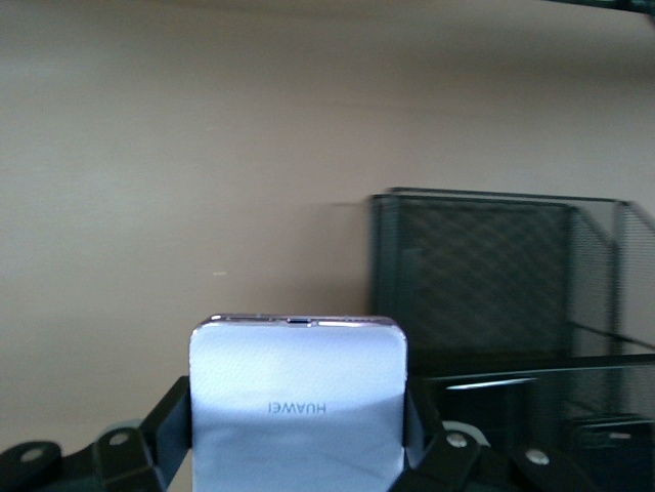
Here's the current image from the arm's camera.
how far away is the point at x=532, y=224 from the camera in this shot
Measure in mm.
442 millimetres
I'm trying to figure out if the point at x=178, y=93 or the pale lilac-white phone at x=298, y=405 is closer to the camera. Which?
the pale lilac-white phone at x=298, y=405
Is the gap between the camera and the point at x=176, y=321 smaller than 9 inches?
no
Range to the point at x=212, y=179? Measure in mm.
385 millimetres
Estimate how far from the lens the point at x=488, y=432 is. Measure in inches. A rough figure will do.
11 inches
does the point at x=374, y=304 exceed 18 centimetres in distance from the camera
yes
